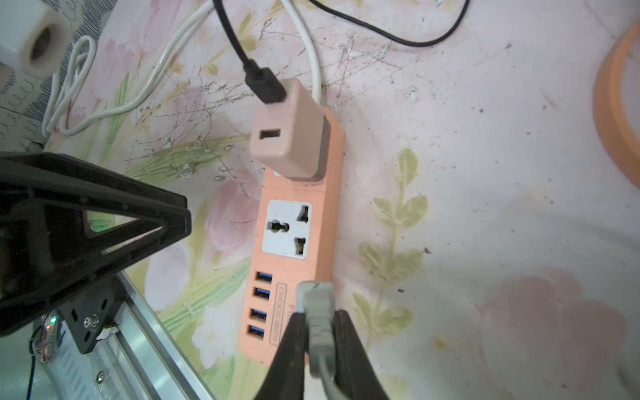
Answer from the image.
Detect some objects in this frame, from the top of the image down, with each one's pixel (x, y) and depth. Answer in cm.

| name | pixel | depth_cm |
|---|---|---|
| white power cord | [82, 56] | 38.5 |
| black USB cable | [262, 82] | 10.0 |
| white power cord | [316, 92] | 19.1 |
| orange power strip | [295, 240] | 14.6 |
| white power cord | [316, 299] | 9.9 |

